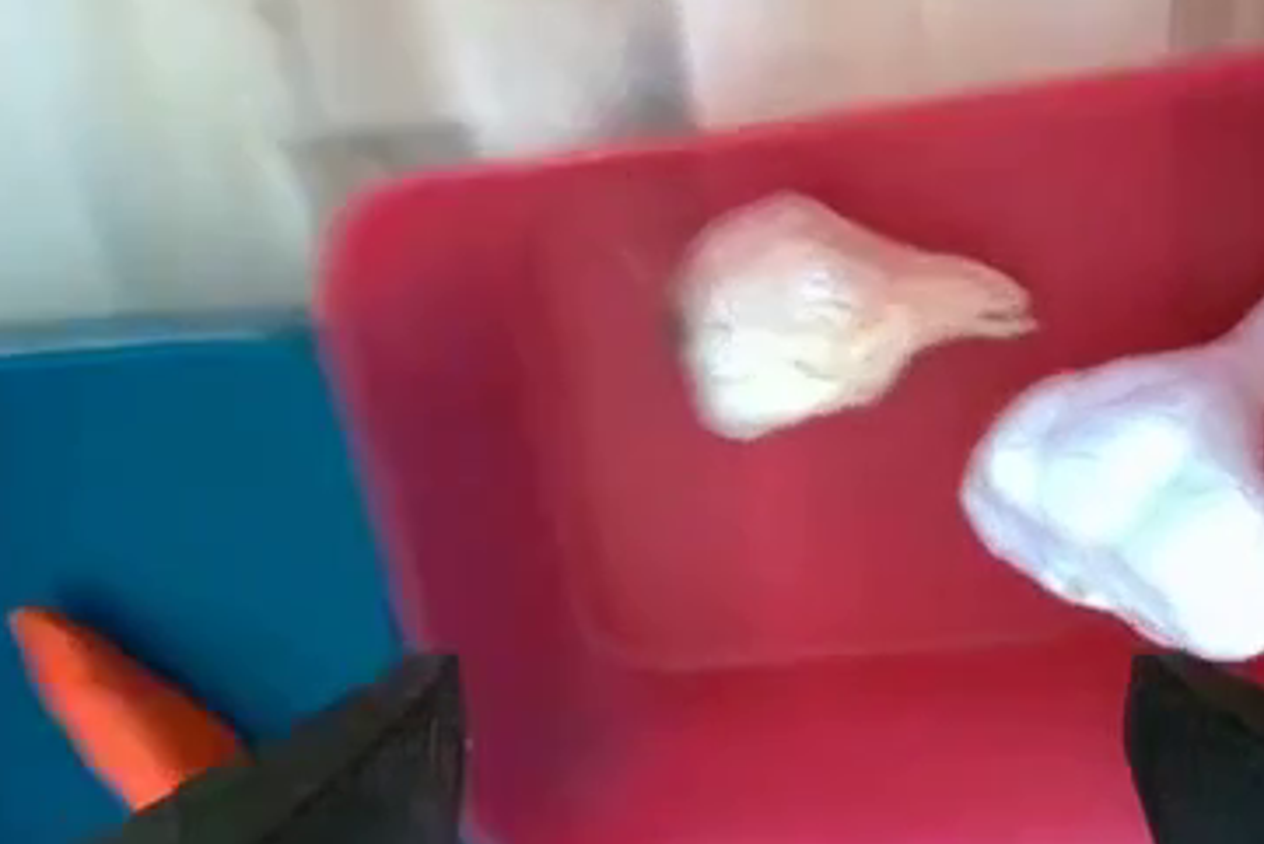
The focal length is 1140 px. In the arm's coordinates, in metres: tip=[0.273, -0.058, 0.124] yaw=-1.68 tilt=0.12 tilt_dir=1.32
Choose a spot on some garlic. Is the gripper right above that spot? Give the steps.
Garlic: at (817, 302)
Spot straight below the gripper: (825, 398)
Gap right in the image ≈ -0.002 m
Gap up in the image ≈ 0.026 m
Image right, in the arm's axes = (cos(yaw), sin(yaw)) = (cos(-1.68), sin(-1.68)) = (-0.109, -0.994)
Image up, in the arm's axes = (-sin(yaw), cos(yaw)) = (0.994, -0.109)
Move = gap right · image right + gap up · image up = -0.002 · (-0.109, -0.994) + 0.026 · (0.994, -0.109) = (0.026, -0.001) m
Target = tip + move = (0.273, -0.058) + (0.026, -0.001) = (0.299, -0.059) m
Distance to move = √(0.026² + (-0.001)²) = 0.026 m
Lined up (within 0.02 m)? 0.026 ≥ 0.02, so no
